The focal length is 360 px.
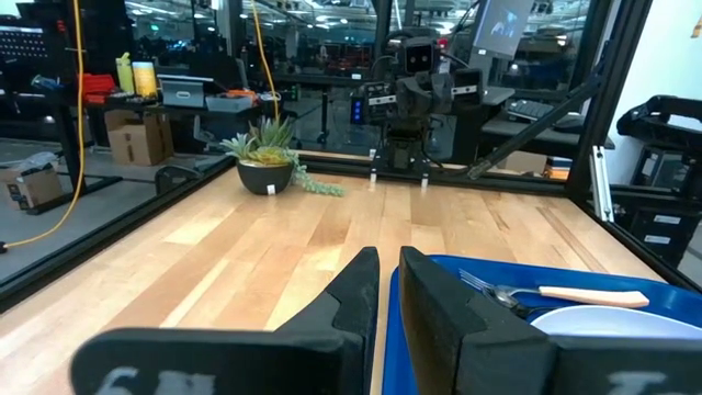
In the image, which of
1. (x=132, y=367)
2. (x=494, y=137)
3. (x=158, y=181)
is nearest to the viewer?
(x=132, y=367)

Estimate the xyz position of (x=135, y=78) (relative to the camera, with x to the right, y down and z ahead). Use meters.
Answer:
(-1.265, -0.706, 2.034)

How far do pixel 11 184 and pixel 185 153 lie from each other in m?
1.332

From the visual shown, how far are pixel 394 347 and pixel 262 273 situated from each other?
185 mm

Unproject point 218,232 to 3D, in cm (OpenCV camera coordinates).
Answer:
(-19.7, 4.6, 51.5)

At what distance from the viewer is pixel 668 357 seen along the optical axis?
0.114 feet

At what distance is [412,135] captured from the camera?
74.3cm

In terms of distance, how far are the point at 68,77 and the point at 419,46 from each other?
2185 mm

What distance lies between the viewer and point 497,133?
114.3 centimetres

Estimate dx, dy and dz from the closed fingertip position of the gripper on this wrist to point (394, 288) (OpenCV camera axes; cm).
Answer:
(3.6, 8.1, 29.6)

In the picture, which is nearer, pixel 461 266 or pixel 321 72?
pixel 461 266

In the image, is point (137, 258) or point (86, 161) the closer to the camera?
point (137, 258)

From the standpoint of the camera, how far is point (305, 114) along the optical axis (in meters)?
3.644

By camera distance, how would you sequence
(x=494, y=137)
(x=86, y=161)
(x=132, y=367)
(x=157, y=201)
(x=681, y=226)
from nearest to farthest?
1. (x=132, y=367)
2. (x=157, y=201)
3. (x=681, y=226)
4. (x=494, y=137)
5. (x=86, y=161)

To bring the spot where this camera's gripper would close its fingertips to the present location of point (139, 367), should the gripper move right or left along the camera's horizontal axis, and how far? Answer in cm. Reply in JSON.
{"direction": "left", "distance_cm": 3.2}

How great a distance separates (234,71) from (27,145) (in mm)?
2485

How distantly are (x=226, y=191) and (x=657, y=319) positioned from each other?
630 mm

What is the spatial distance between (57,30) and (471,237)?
234.4cm

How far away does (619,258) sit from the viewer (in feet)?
1.700

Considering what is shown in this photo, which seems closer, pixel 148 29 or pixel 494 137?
pixel 494 137

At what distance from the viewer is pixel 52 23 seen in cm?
181.5

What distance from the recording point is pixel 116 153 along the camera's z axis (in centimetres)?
312.6

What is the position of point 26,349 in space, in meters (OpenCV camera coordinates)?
(-0.280, 0.127, 0.301)

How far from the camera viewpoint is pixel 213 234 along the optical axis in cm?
50.7

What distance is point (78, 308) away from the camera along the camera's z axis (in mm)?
348

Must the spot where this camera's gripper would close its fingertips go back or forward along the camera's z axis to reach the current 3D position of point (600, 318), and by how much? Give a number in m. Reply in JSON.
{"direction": "forward", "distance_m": 0.221}

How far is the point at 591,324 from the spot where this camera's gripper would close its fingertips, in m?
0.319
